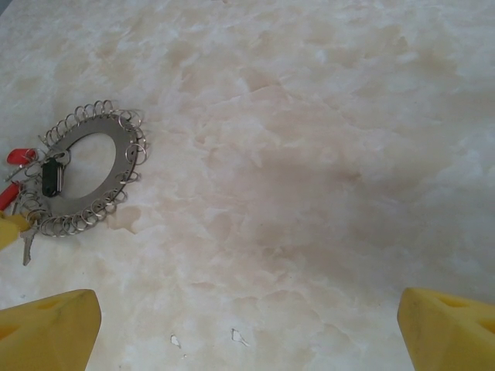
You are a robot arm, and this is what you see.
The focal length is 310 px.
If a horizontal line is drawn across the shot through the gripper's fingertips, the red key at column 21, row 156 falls above it.
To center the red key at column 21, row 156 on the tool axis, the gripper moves 289 millimeters left and 58 millimeters down.
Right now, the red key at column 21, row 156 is 418 millimeters from the gripper tips.
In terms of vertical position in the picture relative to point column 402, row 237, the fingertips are further down.
